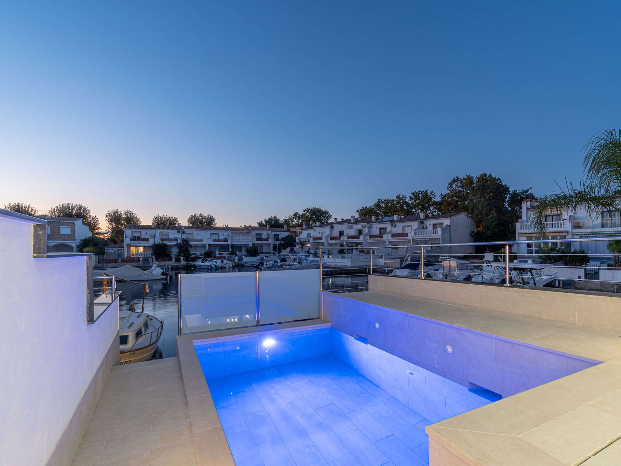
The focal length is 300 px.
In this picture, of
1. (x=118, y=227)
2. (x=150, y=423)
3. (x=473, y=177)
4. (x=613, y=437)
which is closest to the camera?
(x=613, y=437)

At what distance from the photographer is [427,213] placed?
123ft

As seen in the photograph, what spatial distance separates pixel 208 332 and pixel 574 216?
26.9m

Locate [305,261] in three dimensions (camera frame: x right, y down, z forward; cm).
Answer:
(-48, 325, 3383)

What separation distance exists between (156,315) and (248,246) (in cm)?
3366

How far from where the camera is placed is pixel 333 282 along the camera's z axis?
8.13 meters

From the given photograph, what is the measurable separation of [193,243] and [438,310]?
45.4 m

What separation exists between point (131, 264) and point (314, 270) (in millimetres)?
36280

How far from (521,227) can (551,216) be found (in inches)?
95.3

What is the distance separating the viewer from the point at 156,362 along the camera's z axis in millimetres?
4948

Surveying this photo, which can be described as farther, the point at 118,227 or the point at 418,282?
the point at 118,227

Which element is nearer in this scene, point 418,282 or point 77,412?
point 77,412

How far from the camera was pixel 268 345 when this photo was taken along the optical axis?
611 cm

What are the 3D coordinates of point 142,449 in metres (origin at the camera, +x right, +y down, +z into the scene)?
(-1.50, 1.95, 2.73)

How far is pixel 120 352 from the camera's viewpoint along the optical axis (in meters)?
7.48

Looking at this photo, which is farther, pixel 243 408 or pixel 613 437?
pixel 243 408

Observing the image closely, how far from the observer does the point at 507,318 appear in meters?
4.10

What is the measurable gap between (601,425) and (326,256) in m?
31.5

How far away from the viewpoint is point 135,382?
4.22 meters

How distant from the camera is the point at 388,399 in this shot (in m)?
4.73

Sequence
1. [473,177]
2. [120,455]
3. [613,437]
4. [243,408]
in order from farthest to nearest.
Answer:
1. [473,177]
2. [243,408]
3. [120,455]
4. [613,437]

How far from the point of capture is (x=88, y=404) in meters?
3.24

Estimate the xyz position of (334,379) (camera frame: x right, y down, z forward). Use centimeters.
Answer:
(45, 272, 545)
